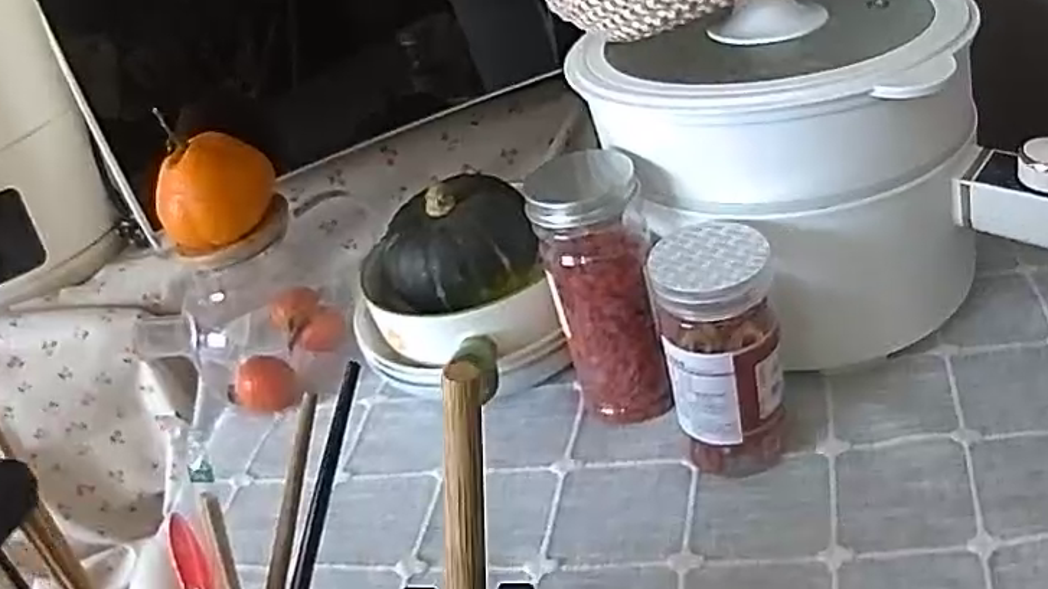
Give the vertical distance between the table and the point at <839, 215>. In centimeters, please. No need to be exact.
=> It's 11 centimetres up.
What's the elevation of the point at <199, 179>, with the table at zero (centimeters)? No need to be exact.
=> Its height is 18 centimetres.
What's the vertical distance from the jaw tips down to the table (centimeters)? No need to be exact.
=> The drop is 23 centimetres.
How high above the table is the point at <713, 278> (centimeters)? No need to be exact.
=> It's 11 centimetres up.
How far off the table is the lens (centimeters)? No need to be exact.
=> The camera is at 33 centimetres.
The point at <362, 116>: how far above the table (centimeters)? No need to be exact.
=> It's 14 centimetres up.
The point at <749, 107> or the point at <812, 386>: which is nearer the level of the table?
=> The point at <812, 386> is lower.
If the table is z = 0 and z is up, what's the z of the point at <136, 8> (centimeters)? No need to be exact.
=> It's 28 centimetres up.
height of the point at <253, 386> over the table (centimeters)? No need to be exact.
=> Its height is 3 centimetres.
